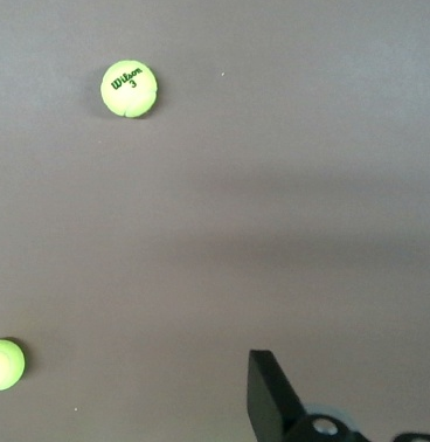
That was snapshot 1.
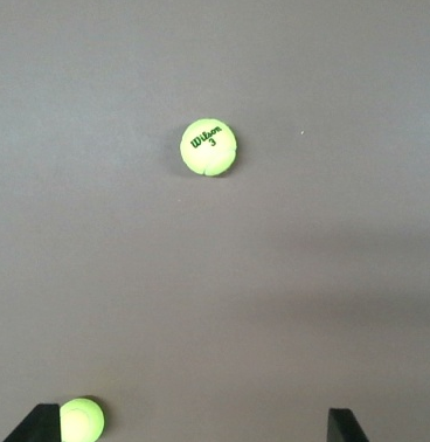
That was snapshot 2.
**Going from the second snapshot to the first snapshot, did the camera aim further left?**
no

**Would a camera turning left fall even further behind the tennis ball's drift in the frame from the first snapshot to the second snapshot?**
yes

